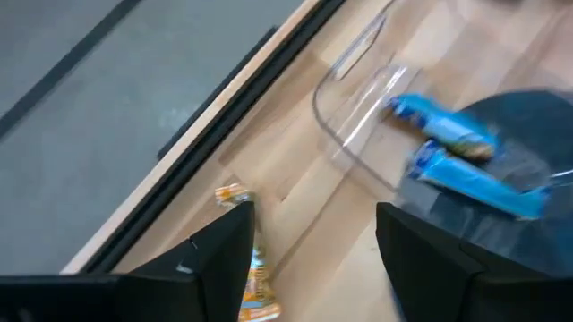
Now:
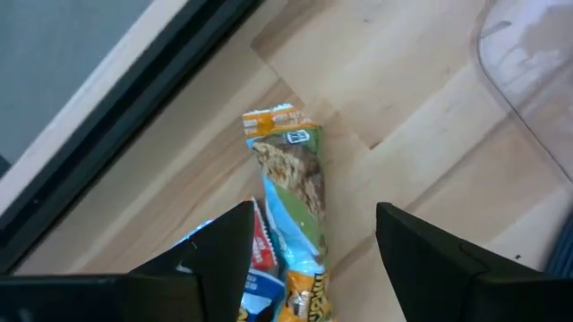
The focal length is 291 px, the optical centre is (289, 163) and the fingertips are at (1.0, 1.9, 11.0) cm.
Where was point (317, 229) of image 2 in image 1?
[257, 241]
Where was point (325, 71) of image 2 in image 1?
[253, 167]
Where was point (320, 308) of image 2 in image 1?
[264, 289]
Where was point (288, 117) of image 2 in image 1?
[237, 189]
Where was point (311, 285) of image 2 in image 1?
[256, 272]
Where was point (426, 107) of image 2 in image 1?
[304, 177]
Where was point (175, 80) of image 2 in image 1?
[182, 179]
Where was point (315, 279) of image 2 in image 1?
[257, 268]
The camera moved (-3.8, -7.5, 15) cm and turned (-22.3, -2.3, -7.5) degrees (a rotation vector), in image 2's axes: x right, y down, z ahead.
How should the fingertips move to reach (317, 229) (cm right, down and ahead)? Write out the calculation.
In image 1: (257, 241)
Lens distortion: small
With the camera's turn undone = (257, 241) rotated by (22.3, 2.3, 7.5) degrees = (267, 122)
Shift in y = 122 − 229 = -107 px
Pixels from centre = 122 − 163 = -41 px
Depth = (focal length × move down − pixels from centre × move ahead) ÷ shift = (291 × (-7.5) − (-41) × 15) ÷ (-107) = (-2182.5 − (-615)) ÷ (-107) = -1567.5 ÷ (-107) = 14.6 cm
Right of the camera = (x − centre x) × depth ÷ focal length = (317 − 289) × 14.6 ÷ 291 = 1.4 cm
Down from the camera = (y − centre y) × depth ÷ focal length = (229 − 163) × 14.6 ÷ 291 = 3.3 cm
Offset = (right, down, depth) − fingertips = (1.4, 3.3, 14.6) − (1.0, 1.9, 11.0) = (0.4, 1.4, 3.6) cm
Would the fingertips close on that exact spot? no
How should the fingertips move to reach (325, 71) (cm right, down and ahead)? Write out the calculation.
In image 1: (253, 167)
Lens distortion: small
With the camera's turn undone = (253, 167) rotated by (22.3, 2.3, 7.5) degrees = (270, 44)
Shift in x = 270 − 325 = -55 px
Pixels from centre = 270 − 289 = -19 px
Depth = (focal length × move right − pixels from centre × move ahead) ÷ shift = (291 × (-3.8) − (-19) × 15) ÷ (-55) = (-1105.8 − (-285)) ÷ (-55) = -820.8 ÷ (-55) = 14.9 cm
Right of the camera = (x − centre x) × depth ÷ focal length = (325 − 289) × 14.9 ÷ 291 = 1.8 cm
Down from the camera = (y − centre y) × depth ÷ focal length = (71 − 163) × 14.9 ÷ 291 = -4.7 cm
Offset = (right, down, depth) − fingertips = (1.8, -4.7, 14.9) − (1.0, 1.9, 11.0) = (0.8, -6.6, 3.9) cm
Would the fingertips close on that exact spot? no
